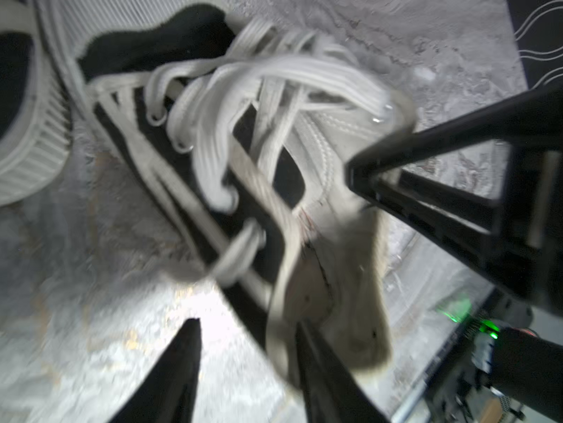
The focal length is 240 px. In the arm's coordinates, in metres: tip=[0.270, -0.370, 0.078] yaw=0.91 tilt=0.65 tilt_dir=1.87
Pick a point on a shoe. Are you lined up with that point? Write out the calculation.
Shoe: pixel (326, 154)
Where the gripper would land if lowered straight down: (212, 289)
Gap right in the picture ≈ 0.047 m
Gap up in the picture ≈ 0.073 m
Picture right, in the arm's axes = (cos(yaw), sin(yaw)) = (cos(0.91), sin(0.91)) = (0.614, 0.790)
Picture up, in the arm's axes = (-sin(yaw), cos(yaw)) = (-0.790, 0.614)
Move = gap right × picture right + gap up × picture up = 0.047 × (0.614, 0.790) + 0.073 × (-0.790, 0.614) = (-0.029, 0.082) m
Goal = tip + move = (0.270, -0.370) + (-0.029, 0.082) = (0.241, -0.288) m
Length of the move = √((-0.029)² + 0.082²) = 0.087 m
Lined up (within 0.02 m)? 0.087 ≥ 0.02, so no
